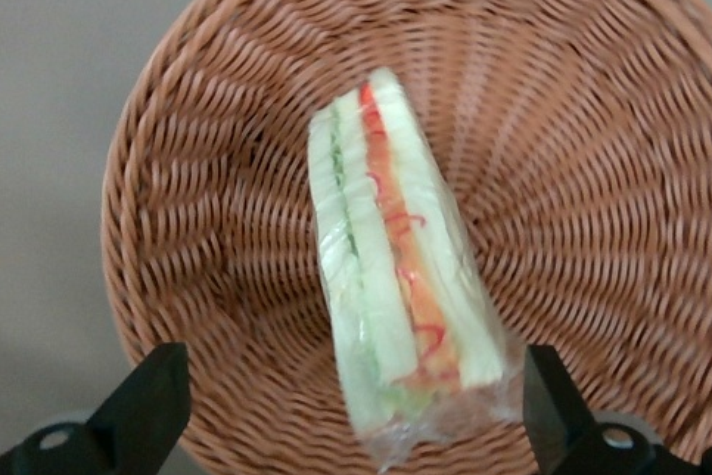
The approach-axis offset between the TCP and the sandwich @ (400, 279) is 3.6cm.
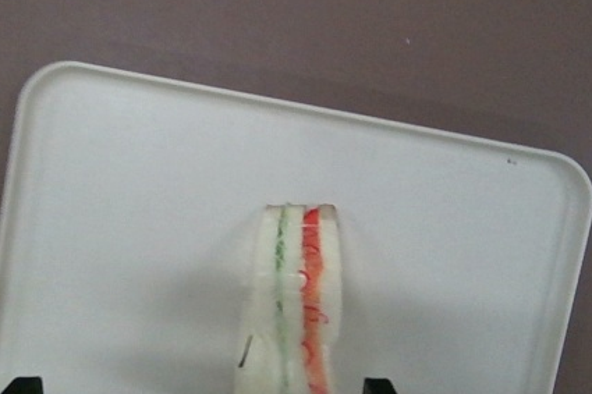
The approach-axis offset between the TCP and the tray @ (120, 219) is 19.6cm.
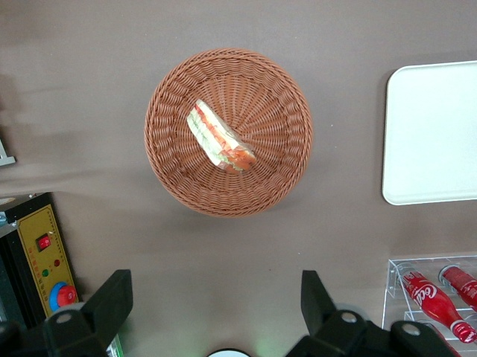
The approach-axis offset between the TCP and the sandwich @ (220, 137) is 31.2cm.
